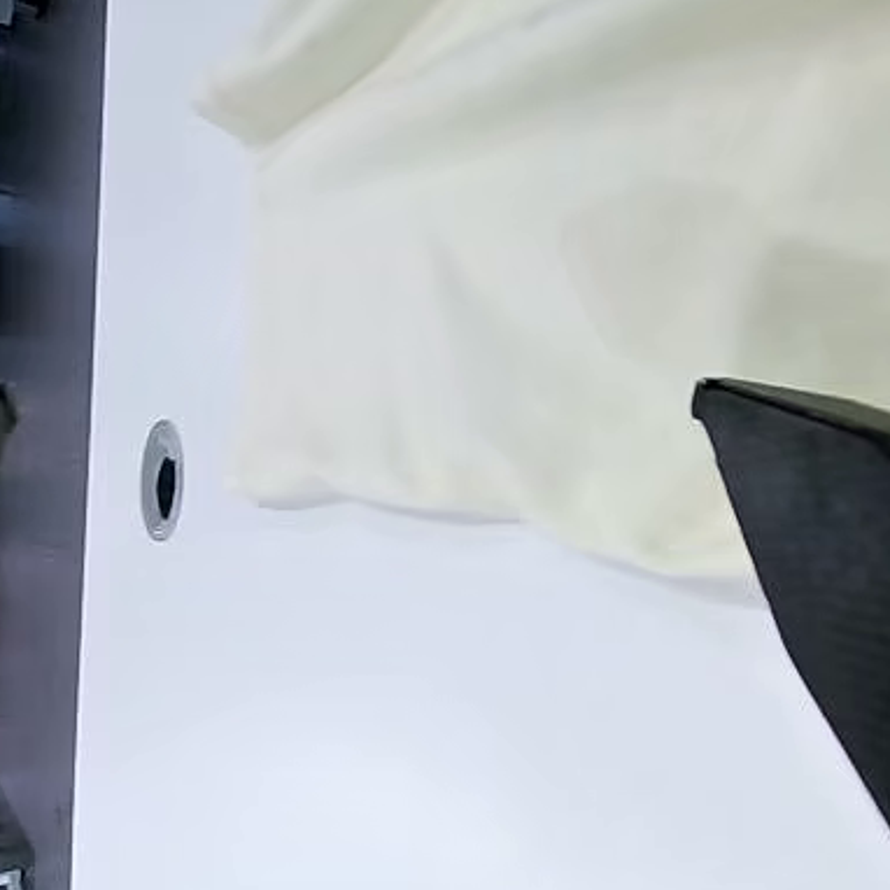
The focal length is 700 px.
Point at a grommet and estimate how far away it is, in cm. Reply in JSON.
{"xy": [161, 481], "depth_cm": 42.8}
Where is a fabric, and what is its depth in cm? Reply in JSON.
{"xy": [627, 101], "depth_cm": 16.1}
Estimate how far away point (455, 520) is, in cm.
20.0
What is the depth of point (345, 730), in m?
0.24
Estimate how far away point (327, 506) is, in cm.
26.2
